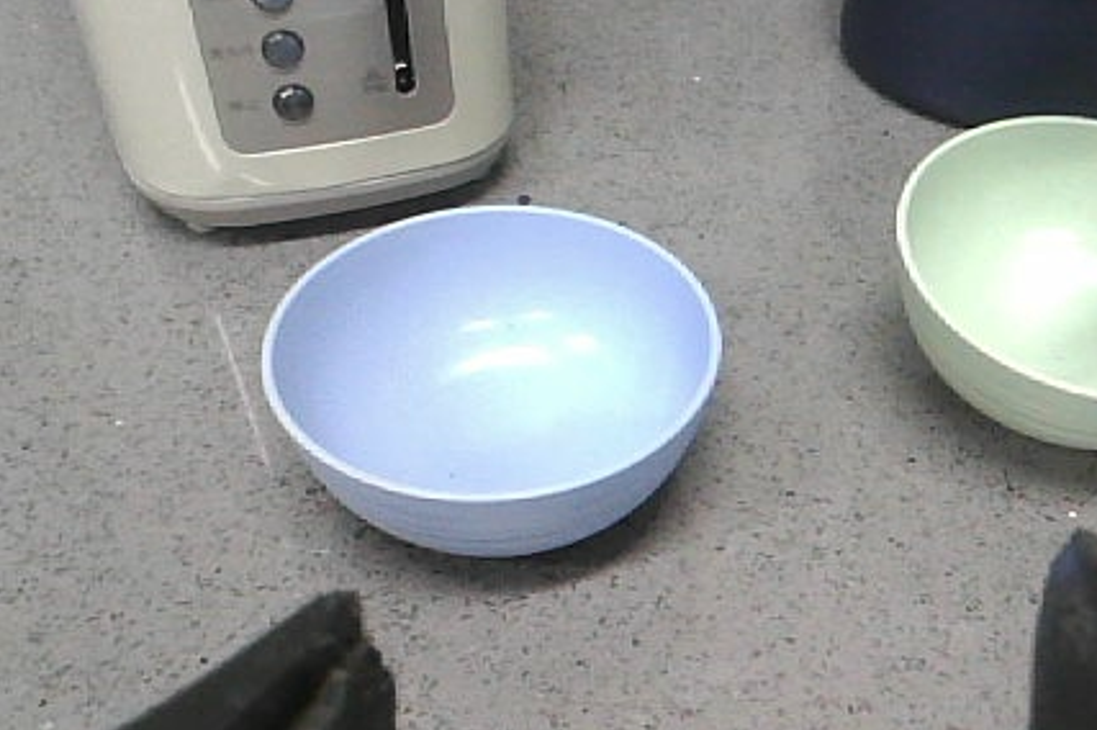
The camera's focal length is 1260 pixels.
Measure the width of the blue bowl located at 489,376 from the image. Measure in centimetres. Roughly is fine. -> 13cm
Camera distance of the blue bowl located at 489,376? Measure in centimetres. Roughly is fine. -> 43cm
